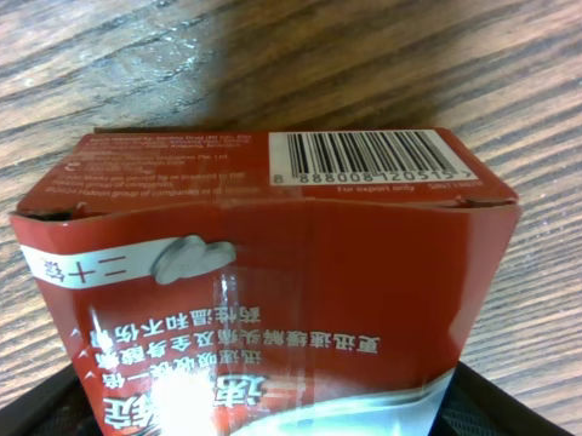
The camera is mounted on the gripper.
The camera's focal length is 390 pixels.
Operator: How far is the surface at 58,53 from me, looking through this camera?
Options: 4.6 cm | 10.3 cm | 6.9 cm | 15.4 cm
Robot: 6.9 cm
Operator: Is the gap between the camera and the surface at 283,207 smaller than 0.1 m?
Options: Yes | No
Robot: Yes
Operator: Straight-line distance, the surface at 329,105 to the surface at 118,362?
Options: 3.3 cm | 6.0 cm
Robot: 6.0 cm
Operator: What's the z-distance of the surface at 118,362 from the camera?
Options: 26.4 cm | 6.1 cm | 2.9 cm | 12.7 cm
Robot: 6.1 cm
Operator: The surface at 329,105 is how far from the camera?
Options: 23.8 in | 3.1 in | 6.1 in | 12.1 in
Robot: 3.1 in
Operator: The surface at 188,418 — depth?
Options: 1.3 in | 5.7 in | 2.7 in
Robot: 2.7 in
